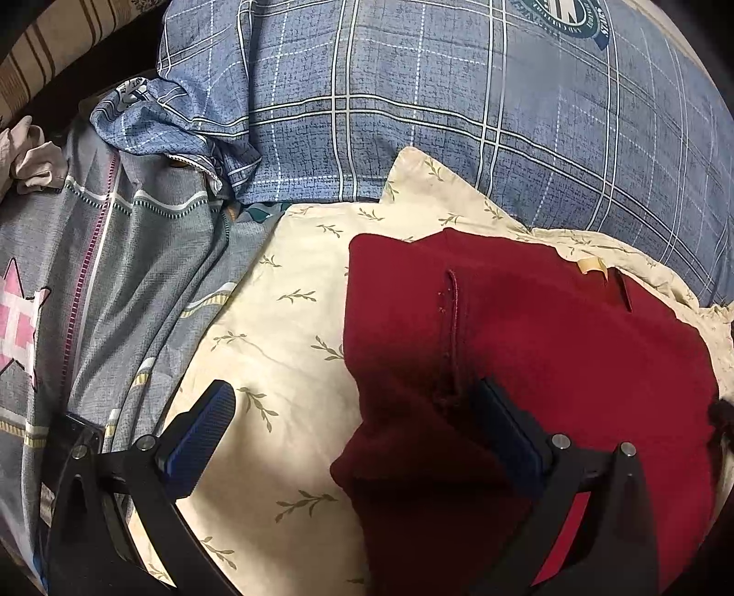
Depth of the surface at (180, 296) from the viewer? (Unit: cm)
18.0 cm

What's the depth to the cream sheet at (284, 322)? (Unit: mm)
156 mm

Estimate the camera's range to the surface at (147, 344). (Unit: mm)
146 mm

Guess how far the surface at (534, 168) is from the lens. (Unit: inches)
8.4 in

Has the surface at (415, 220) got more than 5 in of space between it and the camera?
yes

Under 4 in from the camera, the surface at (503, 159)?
no

